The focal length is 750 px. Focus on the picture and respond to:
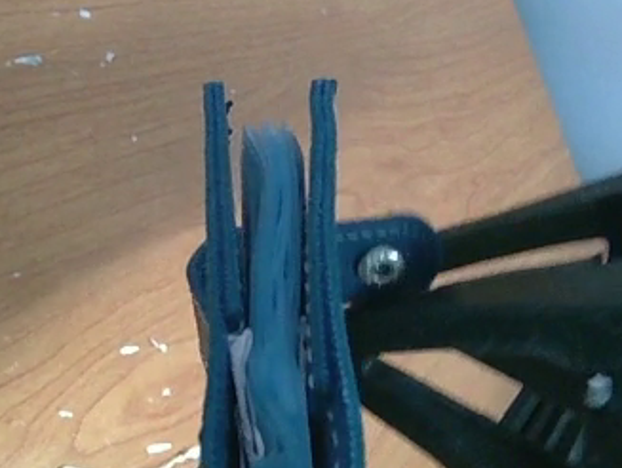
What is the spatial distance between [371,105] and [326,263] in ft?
1.098

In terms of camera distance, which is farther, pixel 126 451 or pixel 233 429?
pixel 126 451

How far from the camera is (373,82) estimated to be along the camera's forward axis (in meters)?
0.418

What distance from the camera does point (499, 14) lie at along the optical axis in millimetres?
579

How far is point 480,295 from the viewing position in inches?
5.63

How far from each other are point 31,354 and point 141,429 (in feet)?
0.158

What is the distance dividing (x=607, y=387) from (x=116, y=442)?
0.552 feet

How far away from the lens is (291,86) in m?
0.361

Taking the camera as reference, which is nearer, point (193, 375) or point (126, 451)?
point (126, 451)

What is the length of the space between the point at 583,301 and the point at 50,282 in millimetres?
172

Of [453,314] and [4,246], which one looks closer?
[453,314]

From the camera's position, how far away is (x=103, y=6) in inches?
11.09

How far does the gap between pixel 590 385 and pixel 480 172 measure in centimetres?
37.2

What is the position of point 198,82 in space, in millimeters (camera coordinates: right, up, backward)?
(-48, 64, -312)

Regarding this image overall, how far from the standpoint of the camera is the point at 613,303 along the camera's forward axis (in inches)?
4.84

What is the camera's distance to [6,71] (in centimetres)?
24.3

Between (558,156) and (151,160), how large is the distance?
0.412m

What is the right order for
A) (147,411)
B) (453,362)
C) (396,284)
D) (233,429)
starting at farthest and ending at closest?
(453,362) > (147,411) > (396,284) > (233,429)

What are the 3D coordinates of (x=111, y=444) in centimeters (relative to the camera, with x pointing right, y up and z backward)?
(-6.6, -7.0, -24.3)

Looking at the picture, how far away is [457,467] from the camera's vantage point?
156mm

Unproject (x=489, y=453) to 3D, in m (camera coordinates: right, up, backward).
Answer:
(0.037, -0.045, -0.155)

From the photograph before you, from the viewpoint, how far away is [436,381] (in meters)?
0.398

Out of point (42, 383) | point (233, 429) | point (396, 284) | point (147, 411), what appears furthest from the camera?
point (147, 411)
